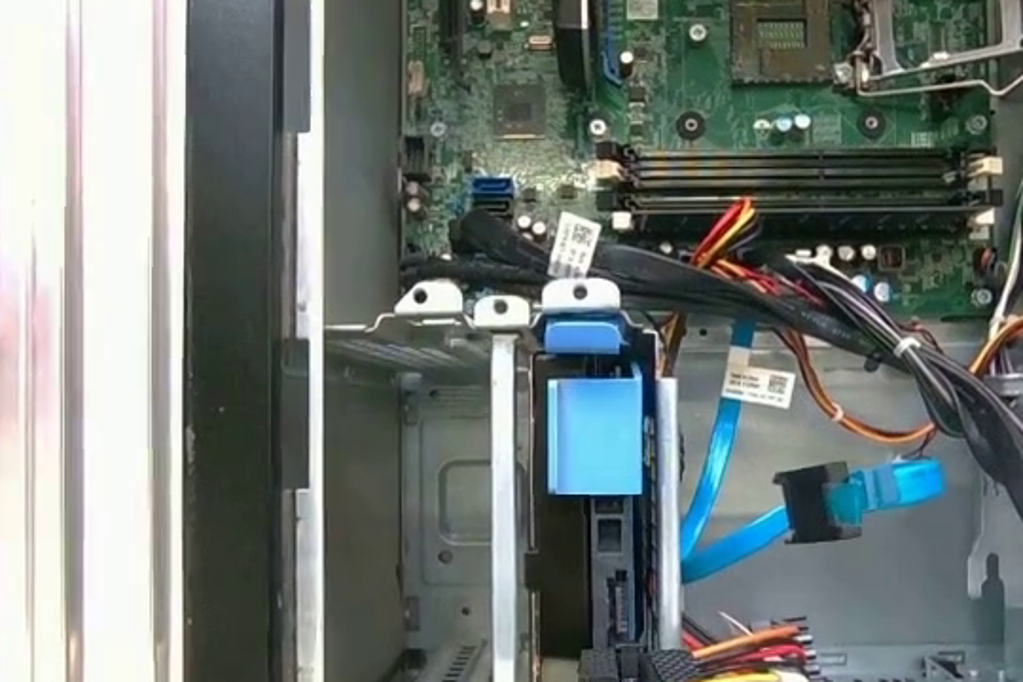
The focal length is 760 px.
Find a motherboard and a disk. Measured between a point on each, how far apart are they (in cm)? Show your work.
Motherboard: at (741, 48), depth ≈ 31.3 cm
Disk: at (593, 434), depth ≈ 16.9 cm
Gap across the image ≈ 16.7 cm
Depth gap = 31.3 - 16.9 = 14.4 cm
Distance = sqrt(gap across the image^2 + depth gap^2) = sqrt(16.7^2 + 14.4^2) = 22.1 cm
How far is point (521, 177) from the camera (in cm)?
31.4
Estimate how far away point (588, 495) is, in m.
0.173
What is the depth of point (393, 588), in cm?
29.6
